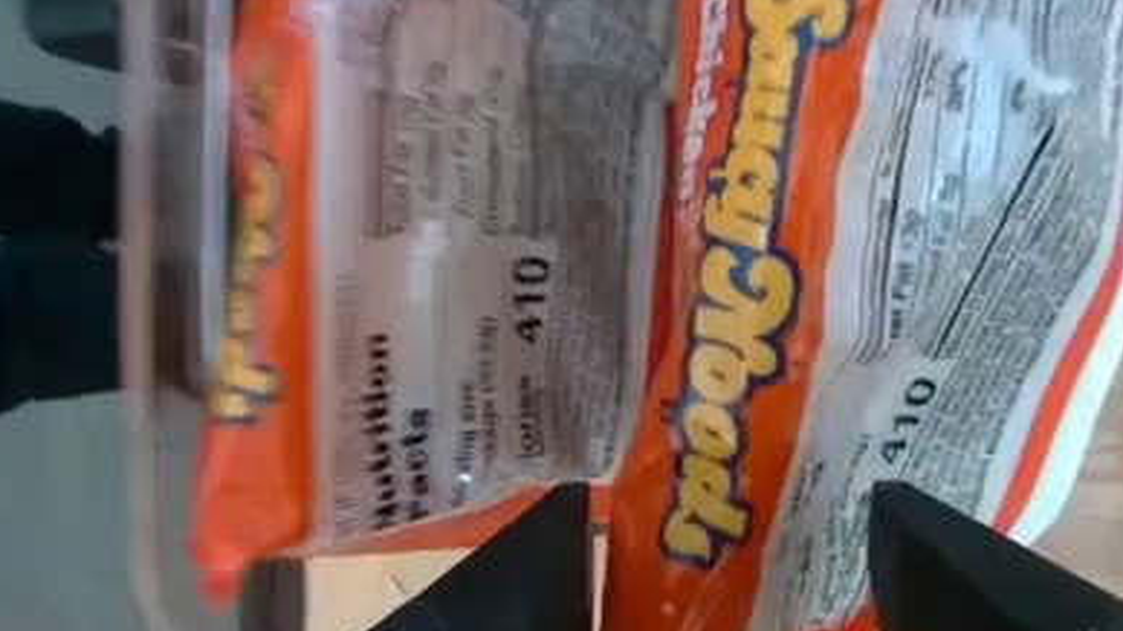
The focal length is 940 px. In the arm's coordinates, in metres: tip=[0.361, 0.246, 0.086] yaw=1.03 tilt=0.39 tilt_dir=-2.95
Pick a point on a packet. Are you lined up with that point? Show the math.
Packet: pixel (901, 235)
Going straight down, the gripper lands at: (743, 516)
Gap right in the image ≈ 0.017 m
Gap up in the image ≈ 0.031 m
Image right, in the arm's axes = (cos(yaw), sin(yaw)) = (cos(1.03), sin(1.03)) = (0.515, 0.857)
Image up, in the arm's axes = (-sin(yaw), cos(yaw)) = (-0.857, 0.515)
Move = gap right * image right + gap up * image up = 0.017 * (0.515, 0.857) + 0.031 * (-0.857, 0.515) = (-0.018, 0.031) m
Goal = tip + move = (0.361, 0.246) + (-0.018, 0.031) = (0.343, 0.277) m
Length of the move = sqrt((-0.018)^2 + 0.031^2) = 0.036 m
Lined up (within 0.02 m)? 0.036 >= 0.02, so no
